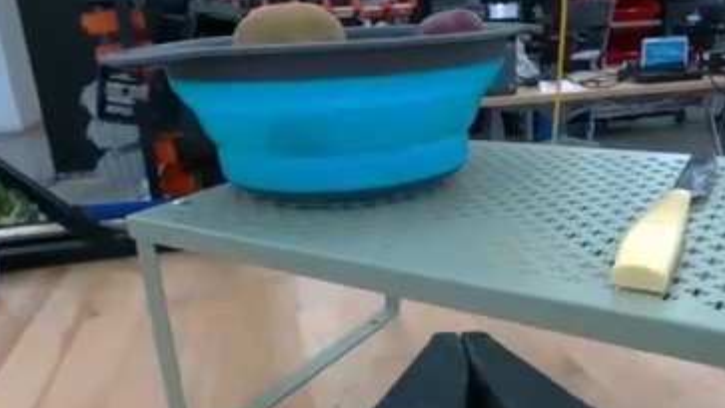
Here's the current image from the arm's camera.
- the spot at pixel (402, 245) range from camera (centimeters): 28.1
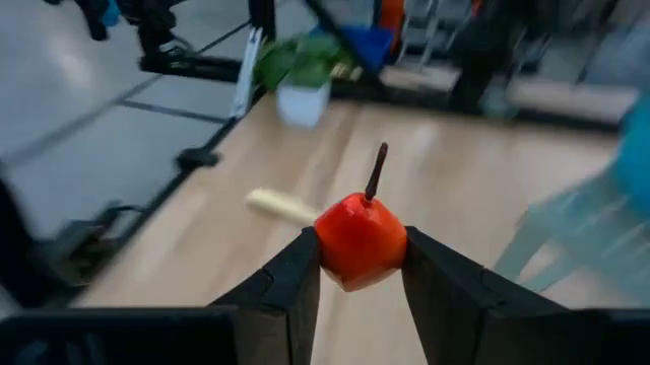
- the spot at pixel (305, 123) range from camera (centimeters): 52.5
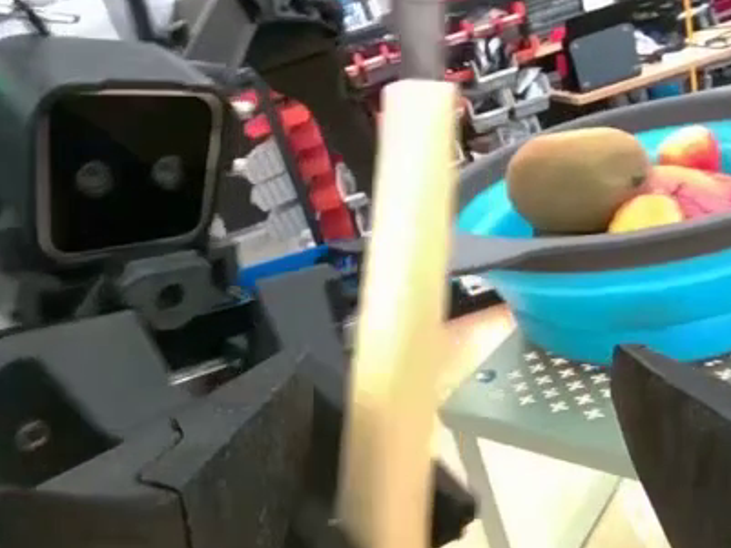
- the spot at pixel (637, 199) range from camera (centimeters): 24.4
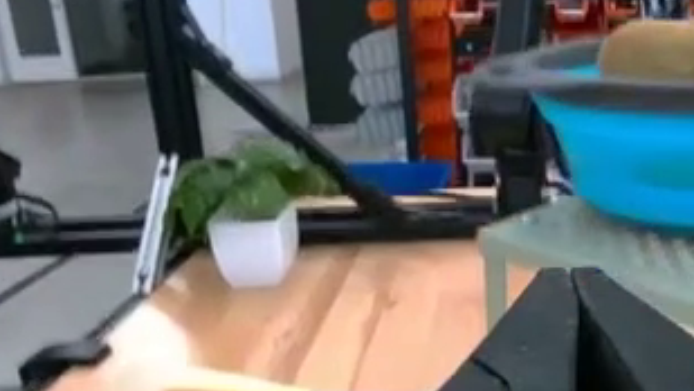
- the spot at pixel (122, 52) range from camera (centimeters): 537.7
